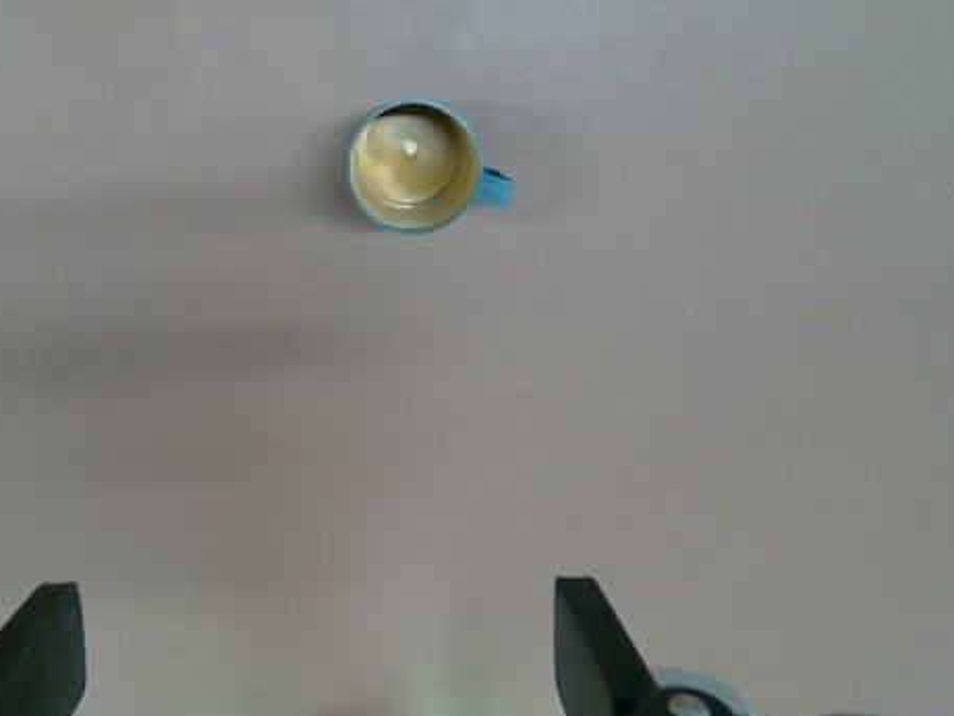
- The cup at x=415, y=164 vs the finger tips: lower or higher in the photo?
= higher
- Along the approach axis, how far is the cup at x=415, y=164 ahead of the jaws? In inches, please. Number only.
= 16.9
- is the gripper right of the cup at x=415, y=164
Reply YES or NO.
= NO
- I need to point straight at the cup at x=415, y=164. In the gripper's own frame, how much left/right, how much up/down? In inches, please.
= right 1.8 / up 4.3
